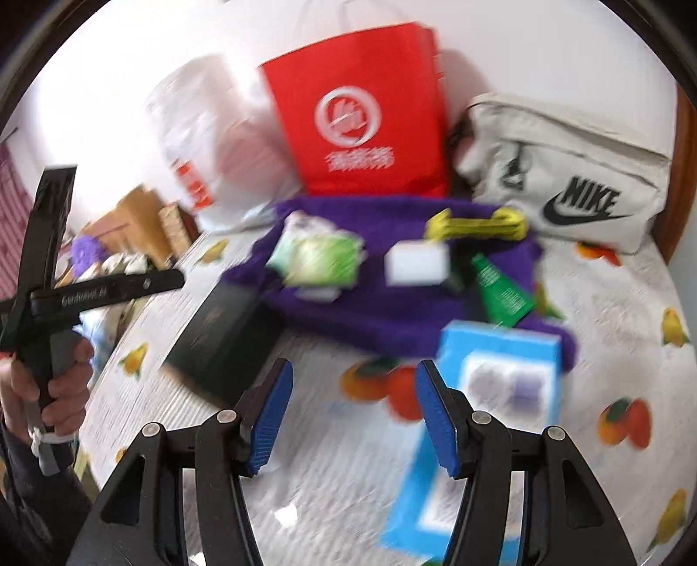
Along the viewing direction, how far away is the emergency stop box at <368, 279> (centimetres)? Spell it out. No emergency stop box visible.
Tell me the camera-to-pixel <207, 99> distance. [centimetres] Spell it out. Twenty-six centimetres.
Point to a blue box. <496, 378>
